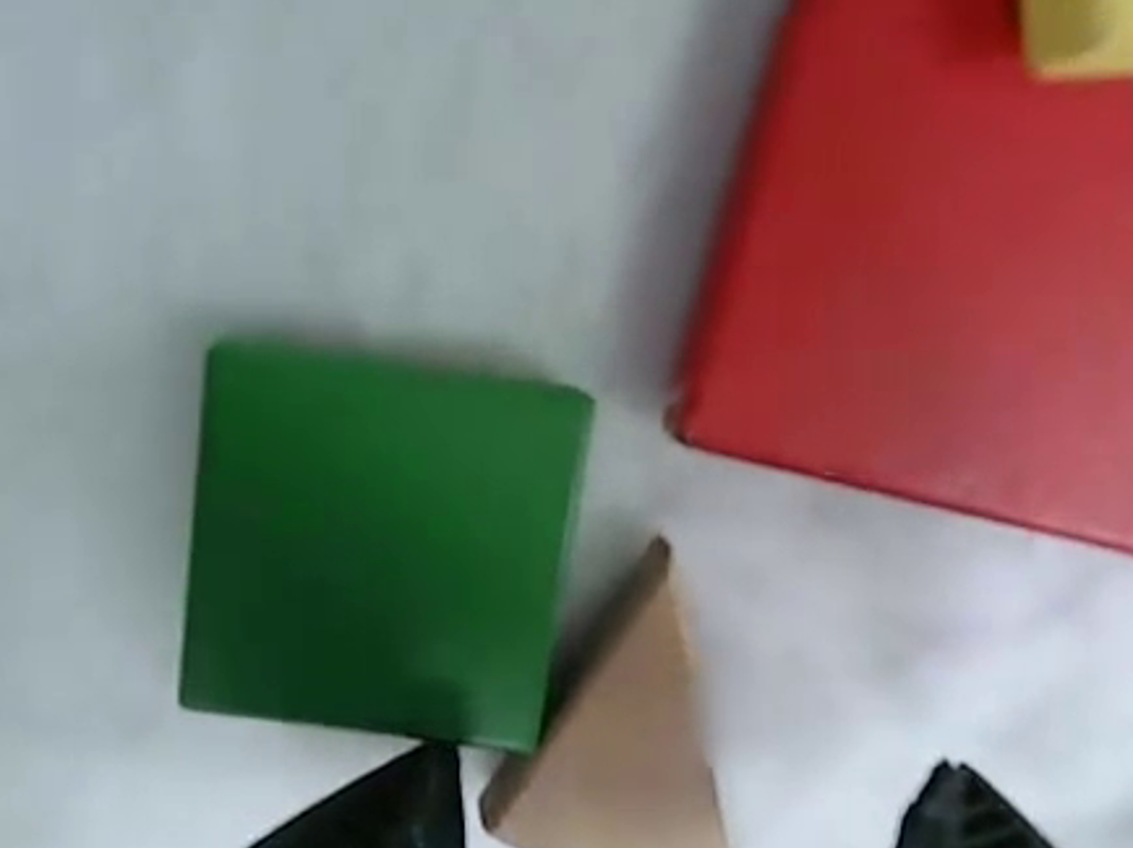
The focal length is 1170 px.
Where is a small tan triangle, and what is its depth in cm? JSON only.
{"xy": [630, 768], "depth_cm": 11.9}
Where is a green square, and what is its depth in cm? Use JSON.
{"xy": [379, 541], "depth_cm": 10.6}
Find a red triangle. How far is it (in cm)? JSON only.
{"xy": [972, 314], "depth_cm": 10.4}
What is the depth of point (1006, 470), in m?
0.109
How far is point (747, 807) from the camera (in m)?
0.130
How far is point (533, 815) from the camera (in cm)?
11.8
